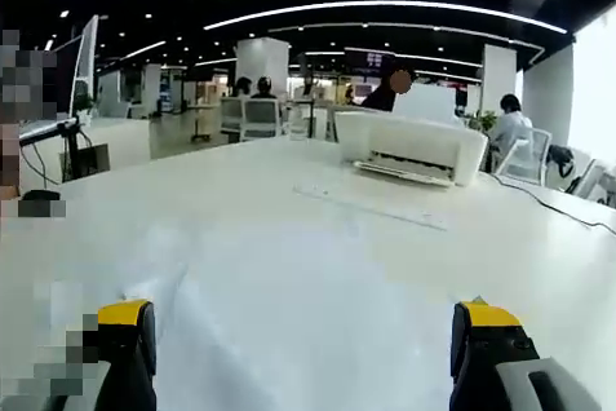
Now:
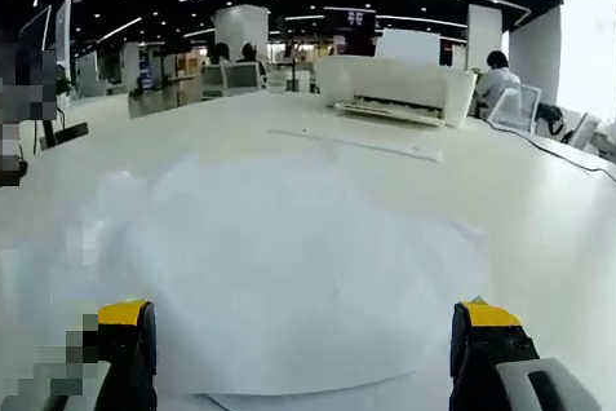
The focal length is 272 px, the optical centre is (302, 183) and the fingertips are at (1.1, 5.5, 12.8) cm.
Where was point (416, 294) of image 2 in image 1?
[420, 352]
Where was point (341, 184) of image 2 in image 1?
[353, 257]
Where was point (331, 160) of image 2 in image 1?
[345, 228]
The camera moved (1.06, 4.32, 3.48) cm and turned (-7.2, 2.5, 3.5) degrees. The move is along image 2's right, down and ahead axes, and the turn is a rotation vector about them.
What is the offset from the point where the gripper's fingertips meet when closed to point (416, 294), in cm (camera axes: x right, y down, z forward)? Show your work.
In image 1: (420, 352)
Lens distortion: too large to triangulate
Depth ≈ 13.9 cm
Right of the camera ≈ 6.6 cm
Down from the camera ≈ 6.4 cm
Offset = (right, down, depth) − fingertips = (6.6, 6.4, 13.9) − (1.1, 5.5, 12.8) = (5.5, 0.9, 1.1) cm
Between the fingers? no
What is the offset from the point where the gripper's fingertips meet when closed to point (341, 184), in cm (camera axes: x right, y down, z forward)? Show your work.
In image 1: (353, 257)
Lens distortion: too large to triangulate
Depth ≈ 27.3 cm
Right of the camera = (x − centre x) × depth / focal length = (341 − 302) × 27.3 / 272 = 3.9 cm
Down from the camera = (y − centre y) × depth / focal length = (184 − 183) × 27.3 / 272 = 0.1 cm
Offset = (right, down, depth) − fingertips = (3.9, 0.1, 27.3) − (1.1, 5.5, 12.8) = (2.8, -5.4, 14.5) cm
Between the fingers? no
